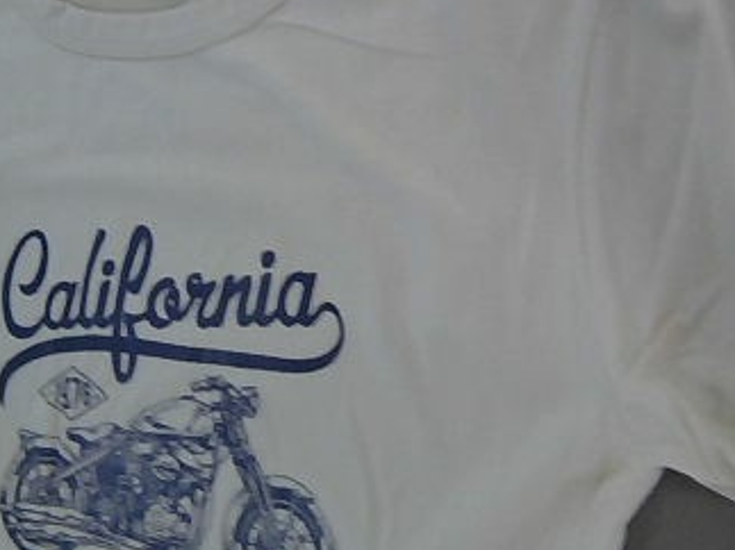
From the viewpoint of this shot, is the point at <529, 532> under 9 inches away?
No.
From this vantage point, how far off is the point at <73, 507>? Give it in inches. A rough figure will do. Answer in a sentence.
The estimated depth of the point at <73, 507> from the camera is 18 inches.
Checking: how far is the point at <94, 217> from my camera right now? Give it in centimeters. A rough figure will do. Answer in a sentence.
Looking through the camera, the point at <94, 217> is about 44 centimeters away.
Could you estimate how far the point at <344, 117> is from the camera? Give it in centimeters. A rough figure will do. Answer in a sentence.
The camera sees the point at <344, 117> at a depth of 38 centimeters.
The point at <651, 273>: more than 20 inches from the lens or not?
No.
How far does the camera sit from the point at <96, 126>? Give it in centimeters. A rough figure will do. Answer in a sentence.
Seen from the camera, the point at <96, 126> lies at a depth of 44 centimeters.
